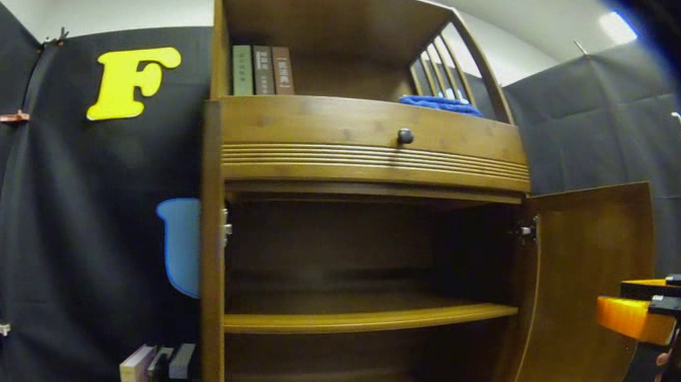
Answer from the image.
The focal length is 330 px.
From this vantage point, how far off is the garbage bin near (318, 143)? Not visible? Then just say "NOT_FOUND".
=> NOT_FOUND
